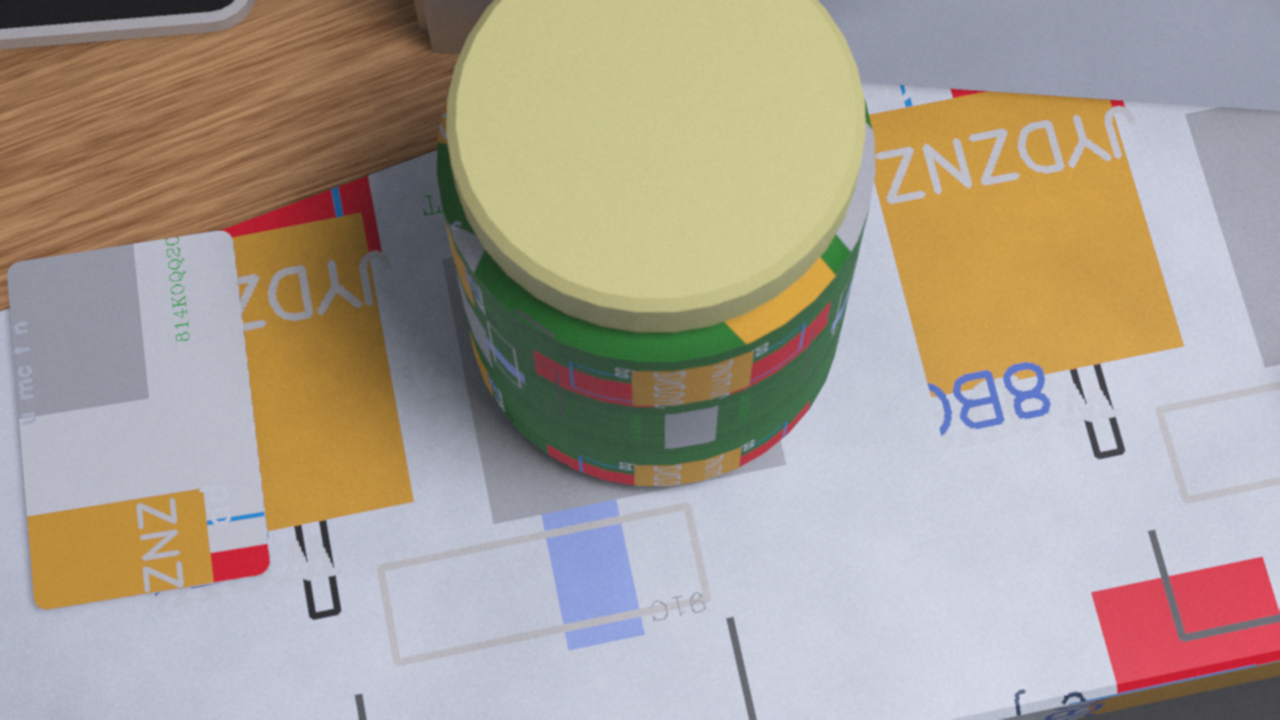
**From the camera, how far is the card located at column 136, row 421? Tell me briefly.**
Roughly 21.1in from the viewpoint.

**So how far away from us is point column 594, row 75 in this picture? Tell me briefly.**
17.4in or so.

**Which is farther out, the jar located at column 655, row 223 or point column 221, row 482? Tell me briefly.**
Point column 221, row 482, I'd say.

